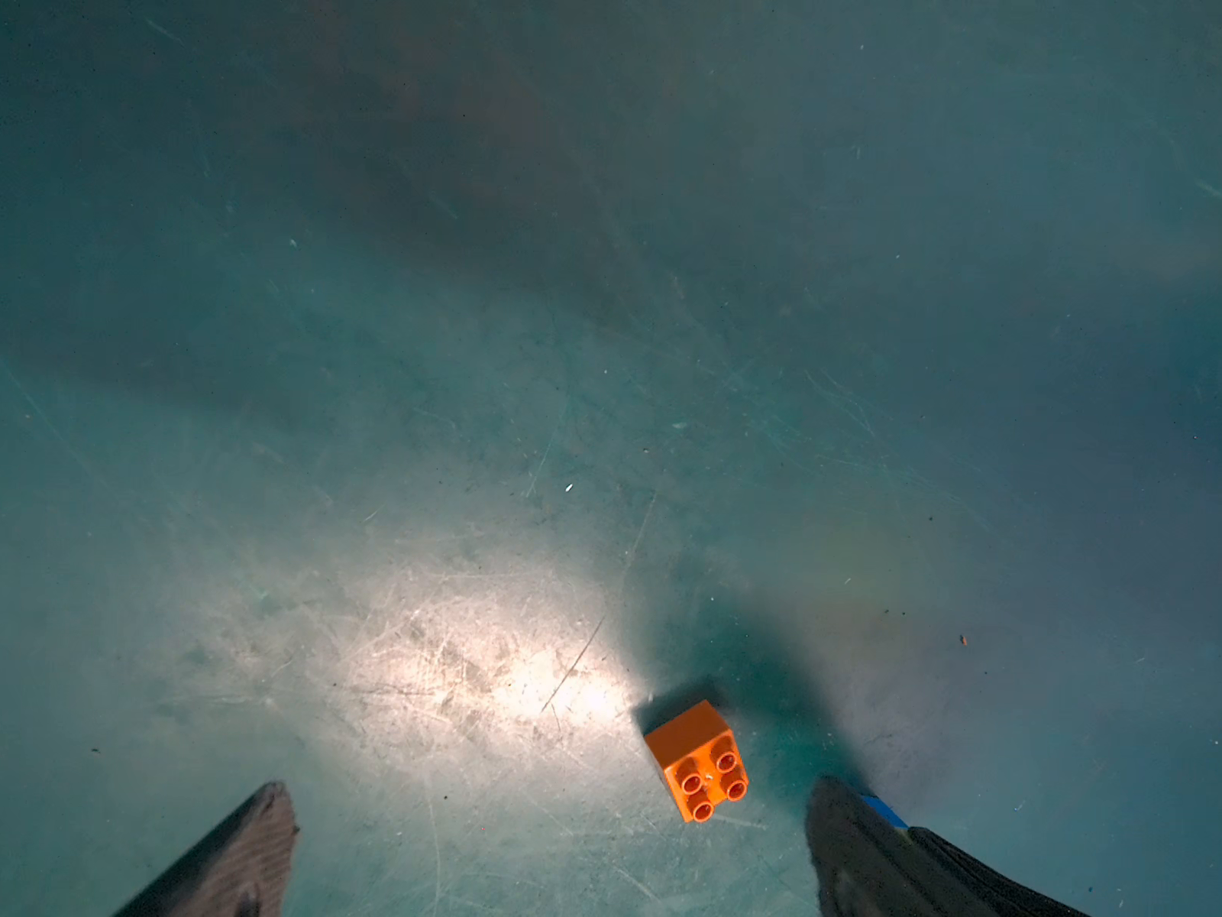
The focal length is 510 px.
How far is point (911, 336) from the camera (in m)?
0.198
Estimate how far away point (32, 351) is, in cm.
13.3
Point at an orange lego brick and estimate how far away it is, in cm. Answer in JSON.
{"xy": [693, 746], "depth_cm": 20.5}
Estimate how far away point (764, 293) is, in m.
0.178
